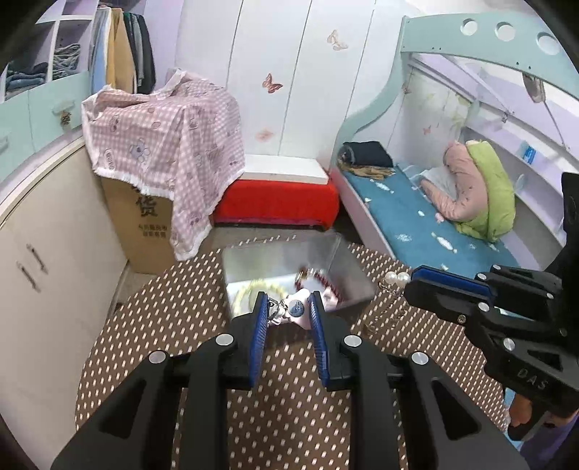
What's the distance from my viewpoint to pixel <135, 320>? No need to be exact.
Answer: 8 inches
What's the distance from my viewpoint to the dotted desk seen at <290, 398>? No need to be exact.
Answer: 7 inches
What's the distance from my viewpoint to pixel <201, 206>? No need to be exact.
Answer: 30 inches
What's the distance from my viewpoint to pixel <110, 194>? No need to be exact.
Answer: 28 inches
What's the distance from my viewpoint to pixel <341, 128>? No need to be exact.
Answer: 54 inches
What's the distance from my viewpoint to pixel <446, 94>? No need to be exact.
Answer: 46 inches
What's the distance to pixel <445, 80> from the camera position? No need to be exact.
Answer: 42 inches
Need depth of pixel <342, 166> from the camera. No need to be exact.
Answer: 55 inches
